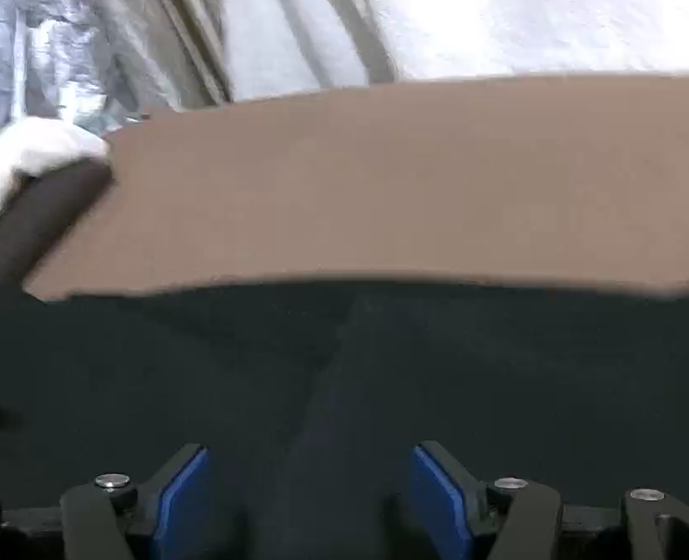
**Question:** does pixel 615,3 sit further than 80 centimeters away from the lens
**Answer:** no

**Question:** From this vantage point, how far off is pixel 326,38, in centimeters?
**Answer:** 90.2 centimeters

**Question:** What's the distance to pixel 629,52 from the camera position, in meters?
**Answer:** 0.640 meters

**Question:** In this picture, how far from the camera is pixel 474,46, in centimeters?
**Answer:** 73.4 centimeters

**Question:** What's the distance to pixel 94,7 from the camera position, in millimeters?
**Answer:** 1282 millimeters

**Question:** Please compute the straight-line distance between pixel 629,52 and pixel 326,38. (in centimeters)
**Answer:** 45.1 centimeters

